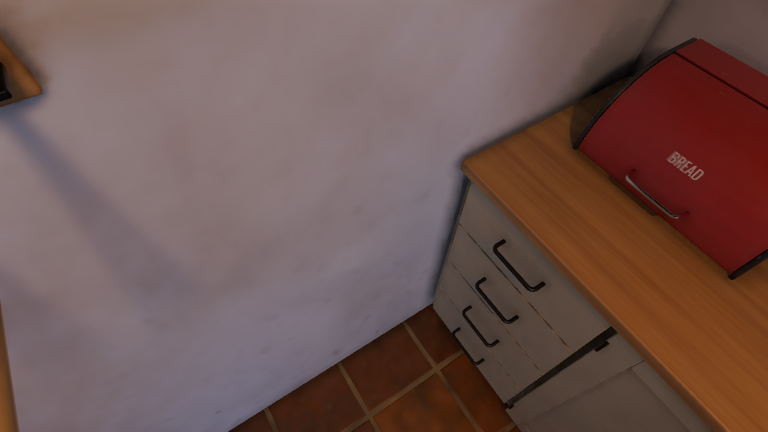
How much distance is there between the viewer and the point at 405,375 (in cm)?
148.3

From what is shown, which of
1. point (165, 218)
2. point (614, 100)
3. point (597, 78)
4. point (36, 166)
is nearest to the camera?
point (36, 166)

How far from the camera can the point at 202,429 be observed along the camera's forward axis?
4.010ft

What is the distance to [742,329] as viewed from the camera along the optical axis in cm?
69.1

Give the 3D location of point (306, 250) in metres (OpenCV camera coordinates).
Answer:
(-0.153, 0.068, 0.821)

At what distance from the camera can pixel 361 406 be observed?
56.07 inches

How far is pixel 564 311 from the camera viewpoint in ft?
2.751

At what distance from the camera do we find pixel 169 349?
2.631 feet

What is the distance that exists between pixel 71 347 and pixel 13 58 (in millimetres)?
489

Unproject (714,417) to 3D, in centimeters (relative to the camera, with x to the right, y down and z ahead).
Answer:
(48.9, 29.8, 61.5)

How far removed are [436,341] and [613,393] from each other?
2.565 feet

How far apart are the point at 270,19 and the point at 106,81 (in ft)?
0.560

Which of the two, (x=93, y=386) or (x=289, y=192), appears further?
(x=93, y=386)

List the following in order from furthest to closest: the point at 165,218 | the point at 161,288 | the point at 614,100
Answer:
1. the point at 614,100
2. the point at 161,288
3. the point at 165,218

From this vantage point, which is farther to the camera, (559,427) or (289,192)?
(559,427)

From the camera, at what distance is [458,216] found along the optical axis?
1076 millimetres

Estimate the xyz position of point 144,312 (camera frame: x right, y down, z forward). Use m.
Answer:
(-0.390, 0.157, 0.678)

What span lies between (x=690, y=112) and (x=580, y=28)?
25.2 cm

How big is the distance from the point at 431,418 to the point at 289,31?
4.346 ft

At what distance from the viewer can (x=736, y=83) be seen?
763mm

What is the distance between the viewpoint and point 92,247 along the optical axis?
1.724 ft

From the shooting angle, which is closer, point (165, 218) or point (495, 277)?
point (165, 218)

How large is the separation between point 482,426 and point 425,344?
12.83 inches
